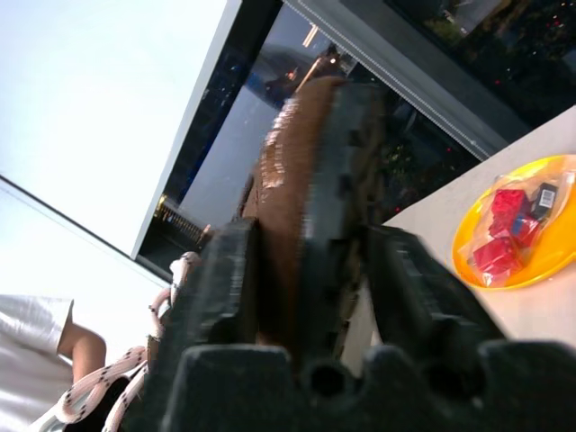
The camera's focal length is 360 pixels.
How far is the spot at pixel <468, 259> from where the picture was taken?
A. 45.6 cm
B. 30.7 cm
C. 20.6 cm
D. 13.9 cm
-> A. 45.6 cm
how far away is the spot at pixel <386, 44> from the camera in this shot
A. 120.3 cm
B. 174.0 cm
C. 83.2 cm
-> C. 83.2 cm
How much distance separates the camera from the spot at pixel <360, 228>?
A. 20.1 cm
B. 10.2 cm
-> B. 10.2 cm
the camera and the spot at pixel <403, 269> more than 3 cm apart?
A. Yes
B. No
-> A. Yes
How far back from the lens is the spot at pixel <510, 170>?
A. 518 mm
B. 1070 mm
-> A. 518 mm
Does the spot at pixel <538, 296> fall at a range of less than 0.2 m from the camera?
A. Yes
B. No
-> B. No
